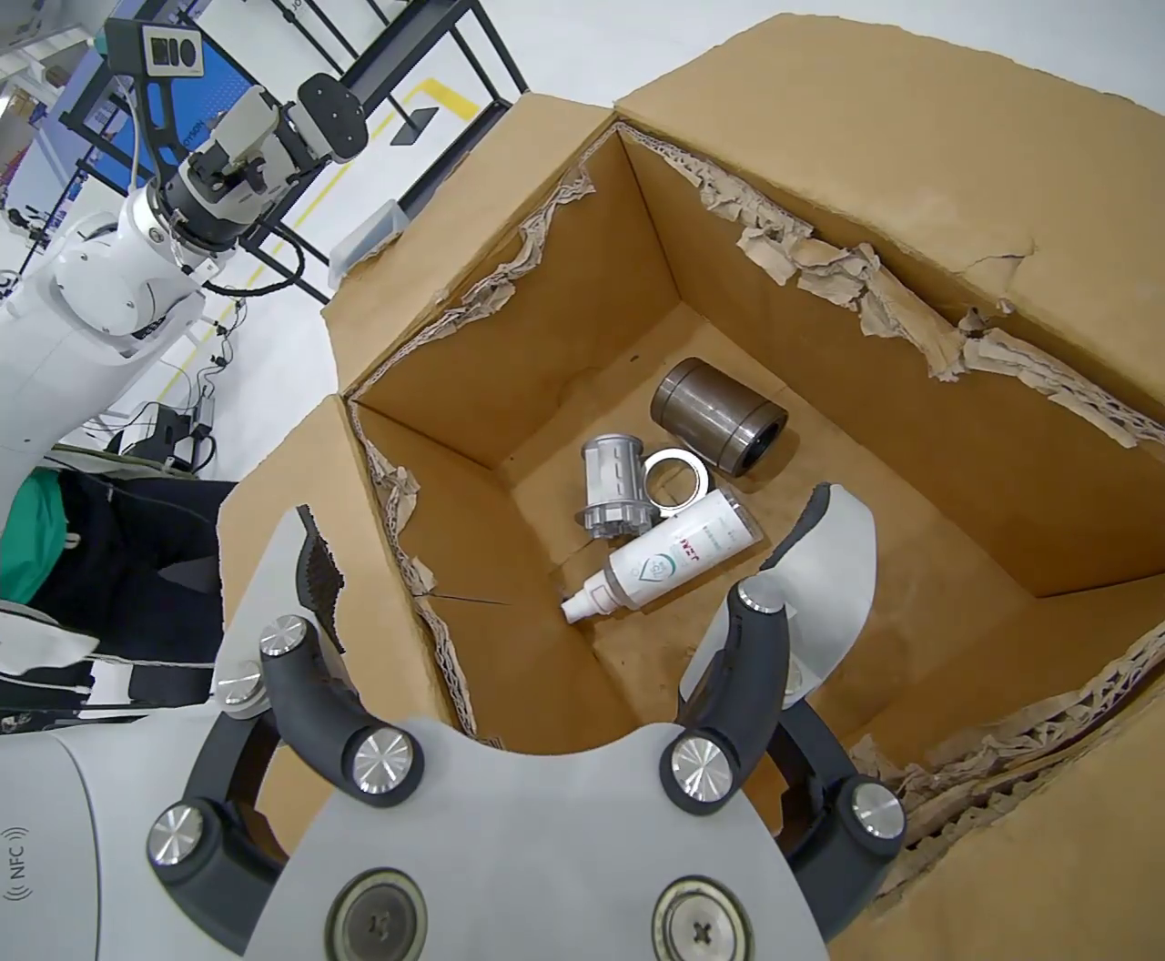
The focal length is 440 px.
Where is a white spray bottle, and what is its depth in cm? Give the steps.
Position in the image: (679, 555)
Edge pixels: (563, 612), (742, 509)
Span in pixels = √((742 − 563)² + (612 − 509)²) = 207 px
Actual span ≈ 13.9 cm
Distance = focal length × actual span ÷ span in pixels = 440 × 13.9 ÷ 207 = 29.5 cm
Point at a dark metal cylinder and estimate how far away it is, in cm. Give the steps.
Position in the image: (719, 416)
Edge pixels: (694, 452), (737, 380)
Span in pixels = √((737 − 694)² + (452 − 380)²) = 84 px
Actual span ≈ 5.3 cm
Distance = focal length × actual span ÷ span in pixels = 440 × 5.3 ÷ 84 = 27.8 cm
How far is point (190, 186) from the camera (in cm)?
28.0
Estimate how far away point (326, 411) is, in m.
0.271
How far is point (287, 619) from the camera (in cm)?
8.0
